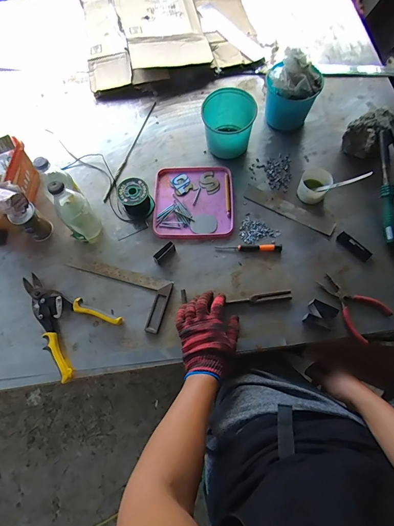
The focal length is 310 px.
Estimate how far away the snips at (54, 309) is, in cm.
64.5
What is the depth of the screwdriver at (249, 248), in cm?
68.7
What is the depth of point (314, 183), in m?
0.69
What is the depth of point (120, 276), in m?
0.66
